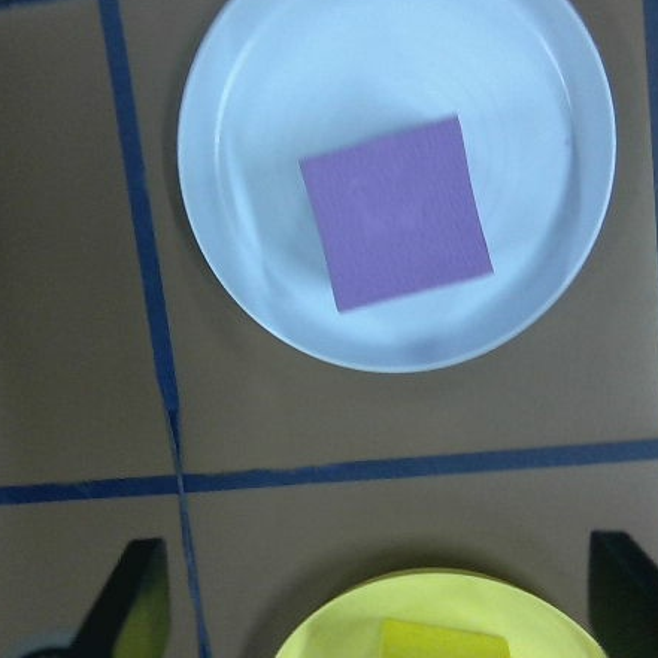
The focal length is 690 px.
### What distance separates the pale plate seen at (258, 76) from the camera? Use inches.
The pale plate seen at (258, 76) is at a depth of 12.4 in.

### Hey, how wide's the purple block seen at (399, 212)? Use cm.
The estimated width of the purple block seen at (399, 212) is 7.1 cm.

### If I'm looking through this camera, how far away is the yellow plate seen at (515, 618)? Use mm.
The yellow plate seen at (515, 618) sits 341 mm from the camera.

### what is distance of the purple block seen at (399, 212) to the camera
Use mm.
The distance from the camera to the purple block seen at (399, 212) is 314 mm.

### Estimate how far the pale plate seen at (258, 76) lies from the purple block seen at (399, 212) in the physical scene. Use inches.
Measured point to point, the purple block seen at (399, 212) and the pale plate seen at (258, 76) are 3.5 in apart.

